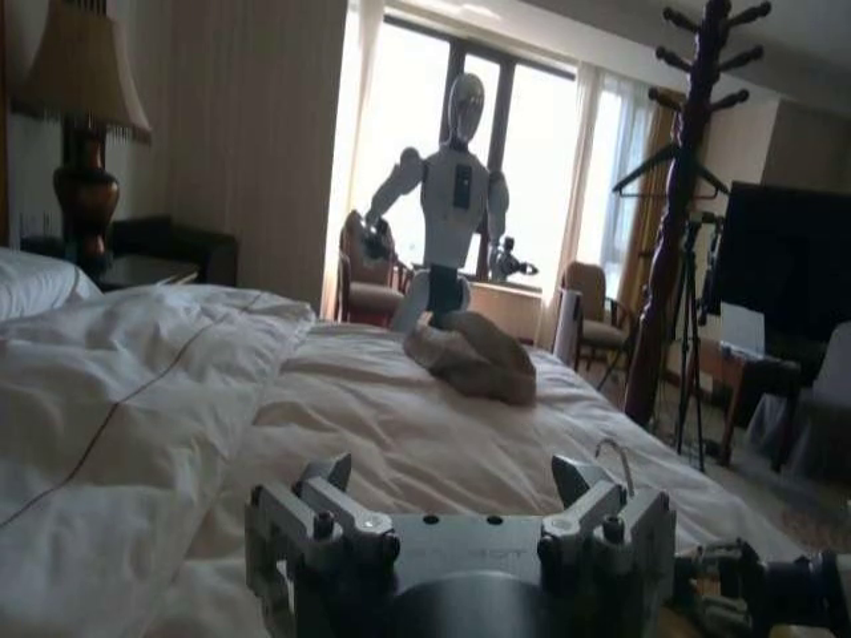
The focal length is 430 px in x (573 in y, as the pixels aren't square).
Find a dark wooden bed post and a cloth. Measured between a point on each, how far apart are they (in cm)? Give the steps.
Dark wooden bed post: pixel (705, 72), depth ≈ 138.1 cm
Cloth: pixel (468, 352), depth ≈ 133.6 cm
Gap across the image ≈ 102.1 cm
Depth gap = 138.1 − 133.6 = 4.5 cm
Straight-line distance = √(gap across the image² + depth gap²) = √(102.1² + 4.5²) = 102.2 cm
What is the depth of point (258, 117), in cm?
314.0
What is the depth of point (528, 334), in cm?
477.0
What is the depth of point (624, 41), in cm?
364.4
